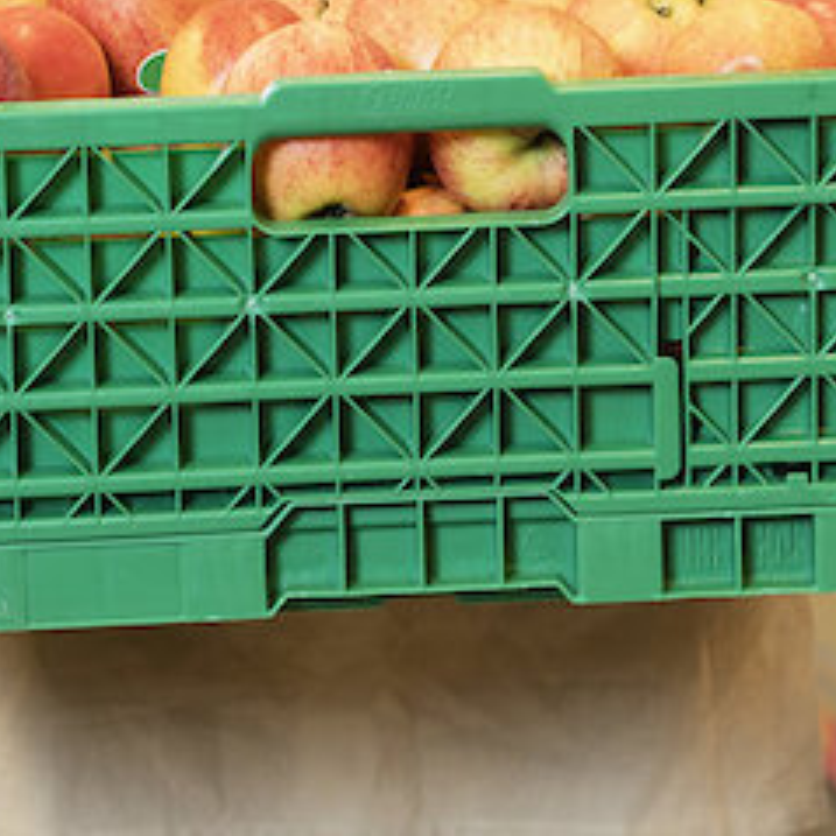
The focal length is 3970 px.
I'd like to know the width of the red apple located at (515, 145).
about 0.08 m
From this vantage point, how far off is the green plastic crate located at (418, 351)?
about 1.39 m
